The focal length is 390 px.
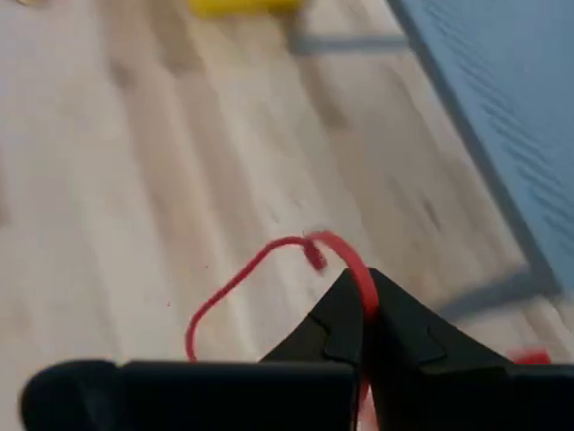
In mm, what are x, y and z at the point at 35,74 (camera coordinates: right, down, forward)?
(-201, -113, 331)

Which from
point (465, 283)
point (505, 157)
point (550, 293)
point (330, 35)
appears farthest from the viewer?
point (330, 35)

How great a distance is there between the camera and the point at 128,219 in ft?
1.000

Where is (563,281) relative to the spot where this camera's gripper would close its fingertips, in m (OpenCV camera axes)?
(0.130, 0.017, 0.090)

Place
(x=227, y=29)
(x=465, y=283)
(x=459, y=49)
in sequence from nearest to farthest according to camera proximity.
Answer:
(x=459, y=49) < (x=465, y=283) < (x=227, y=29)

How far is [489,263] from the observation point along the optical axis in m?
0.382

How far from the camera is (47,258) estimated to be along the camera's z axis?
0.921ft

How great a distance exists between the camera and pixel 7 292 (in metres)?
0.266

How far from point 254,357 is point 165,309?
7.3 centimetres

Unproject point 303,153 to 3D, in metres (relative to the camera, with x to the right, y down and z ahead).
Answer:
(0.016, -0.059, 0.372)

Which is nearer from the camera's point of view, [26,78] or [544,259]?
[544,259]

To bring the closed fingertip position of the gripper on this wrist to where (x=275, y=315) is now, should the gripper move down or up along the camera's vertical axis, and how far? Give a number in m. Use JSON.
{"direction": "down", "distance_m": 0.059}

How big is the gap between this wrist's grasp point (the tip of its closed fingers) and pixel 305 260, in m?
0.223

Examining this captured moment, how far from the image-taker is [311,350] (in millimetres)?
61

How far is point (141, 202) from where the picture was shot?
0.313m

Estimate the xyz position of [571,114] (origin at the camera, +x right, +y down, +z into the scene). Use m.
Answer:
(0.203, -0.072, 0.258)

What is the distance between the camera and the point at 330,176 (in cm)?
37.1

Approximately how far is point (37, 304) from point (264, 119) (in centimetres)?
23.3

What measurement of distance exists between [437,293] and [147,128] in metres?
0.296

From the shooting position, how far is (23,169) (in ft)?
0.983

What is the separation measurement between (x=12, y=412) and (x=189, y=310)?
0.112m

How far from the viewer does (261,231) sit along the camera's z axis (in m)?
0.330

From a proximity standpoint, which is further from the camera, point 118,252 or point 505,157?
point 118,252

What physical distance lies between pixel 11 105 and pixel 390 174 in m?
0.328

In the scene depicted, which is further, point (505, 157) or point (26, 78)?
point (26, 78)

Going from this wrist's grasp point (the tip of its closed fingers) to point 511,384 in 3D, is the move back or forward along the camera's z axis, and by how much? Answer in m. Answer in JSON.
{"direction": "back", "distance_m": 0.075}

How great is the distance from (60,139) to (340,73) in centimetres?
27.8
